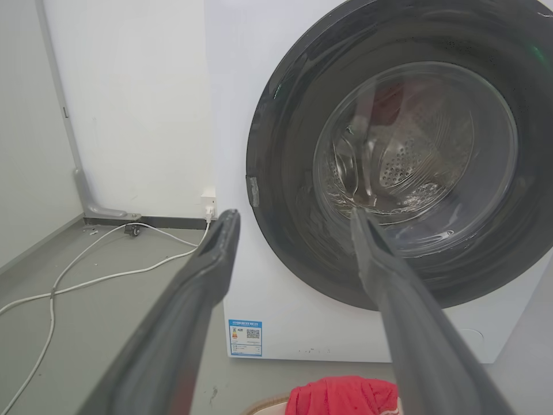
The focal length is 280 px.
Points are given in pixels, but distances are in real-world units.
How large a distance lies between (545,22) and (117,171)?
4.161 feet

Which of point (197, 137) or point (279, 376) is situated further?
point (197, 137)

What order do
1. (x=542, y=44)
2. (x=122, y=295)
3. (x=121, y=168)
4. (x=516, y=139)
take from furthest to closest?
(x=121, y=168)
(x=122, y=295)
(x=516, y=139)
(x=542, y=44)

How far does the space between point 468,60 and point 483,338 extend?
57.1 centimetres

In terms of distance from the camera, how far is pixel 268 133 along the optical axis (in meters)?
0.385

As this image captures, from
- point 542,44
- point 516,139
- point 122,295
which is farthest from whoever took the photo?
point 122,295

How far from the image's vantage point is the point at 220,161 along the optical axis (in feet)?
1.407

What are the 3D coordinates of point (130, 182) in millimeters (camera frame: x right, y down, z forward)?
(-578, -100, 1165)

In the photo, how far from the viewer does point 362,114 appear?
40.9 centimetres

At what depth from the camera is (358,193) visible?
1.557 feet

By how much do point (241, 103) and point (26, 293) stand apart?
96.0cm

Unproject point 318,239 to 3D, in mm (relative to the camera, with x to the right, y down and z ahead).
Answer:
(69, 52, 460)

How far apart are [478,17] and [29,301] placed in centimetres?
122.2

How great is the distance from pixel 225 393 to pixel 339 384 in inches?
10.97

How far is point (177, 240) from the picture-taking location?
1173mm

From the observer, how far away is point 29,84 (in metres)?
0.896

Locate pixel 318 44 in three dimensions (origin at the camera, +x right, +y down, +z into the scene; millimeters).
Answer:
(50, -197, 329)

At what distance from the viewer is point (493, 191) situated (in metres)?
0.407

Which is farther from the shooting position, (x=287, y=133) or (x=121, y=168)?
(x=121, y=168)

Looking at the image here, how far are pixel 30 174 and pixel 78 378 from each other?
66.9 cm

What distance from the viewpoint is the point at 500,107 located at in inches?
13.76

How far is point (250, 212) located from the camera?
466 mm

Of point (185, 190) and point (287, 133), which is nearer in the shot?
point (287, 133)
